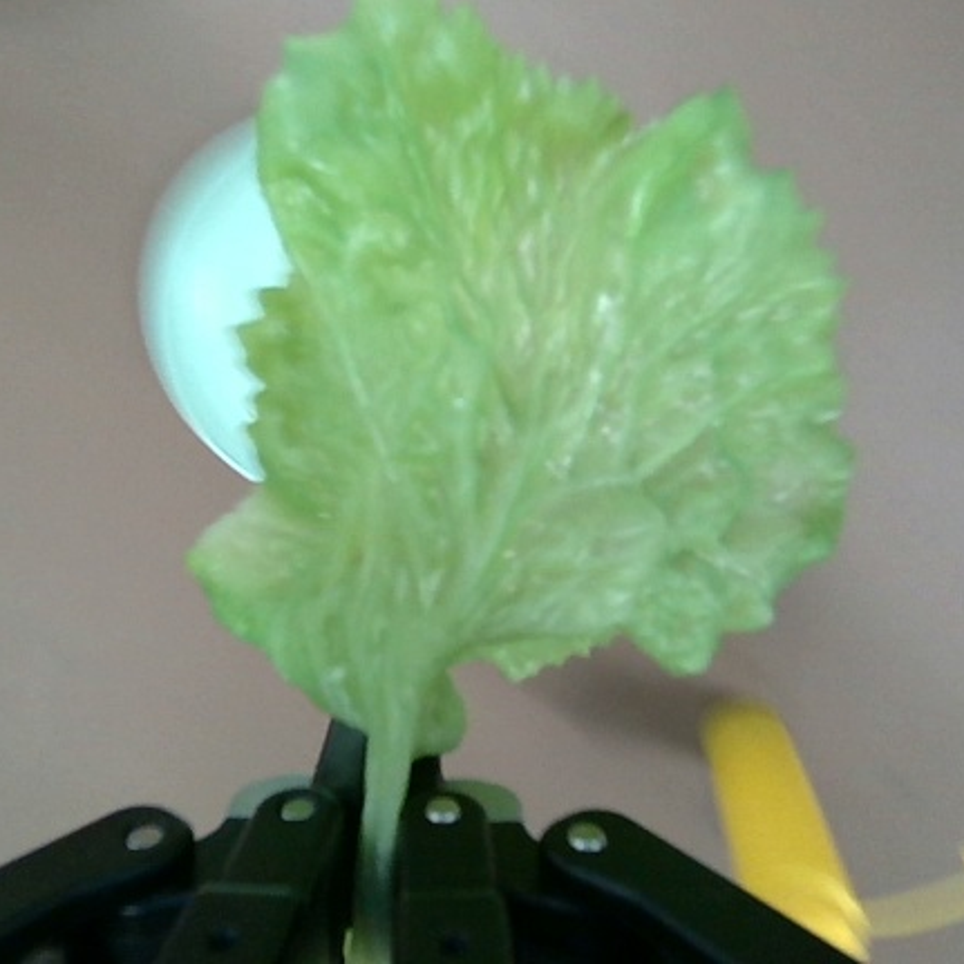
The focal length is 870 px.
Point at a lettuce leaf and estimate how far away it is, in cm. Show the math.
Pixel: (542, 358)
Opposite edges: (205, 536), (777, 173)
Span in pixels = √((777 − 205)² + (536 − 173)²) = 677 px
Actual span ≈ 10.7 cm
Distance = focal length × actual span ÷ span in pixels = 870 × 10.7 ÷ 677 = 13.8 cm
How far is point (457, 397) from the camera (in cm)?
12.7
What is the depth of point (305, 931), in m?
0.097
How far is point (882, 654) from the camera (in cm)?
47.7
